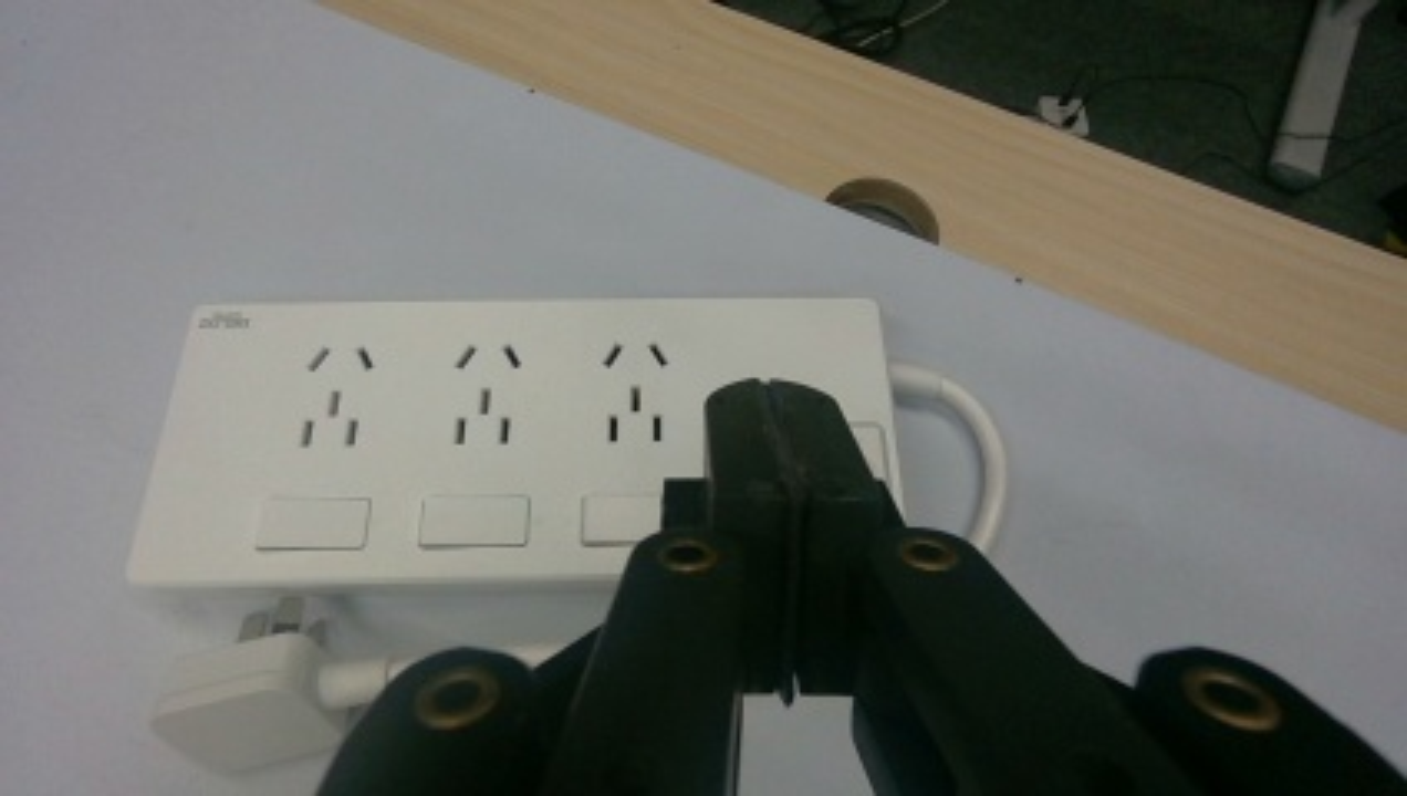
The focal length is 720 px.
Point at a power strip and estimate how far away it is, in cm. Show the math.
Position in the image: (413, 442)
Edges: (511, 301), (514, 580)
Span in pixels = √((514 − 511)² + (580 − 301)²) = 279 px
Actual span ≈ 8.4 cm
Distance = focal length × actual span ÷ span in pixels = 720 × 8.4 ÷ 279 = 21.7 cm
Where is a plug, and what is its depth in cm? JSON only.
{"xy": [257, 704], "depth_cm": 17.3}
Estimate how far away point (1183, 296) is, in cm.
28.1
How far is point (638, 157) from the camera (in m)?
0.274
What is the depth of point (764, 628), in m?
0.080
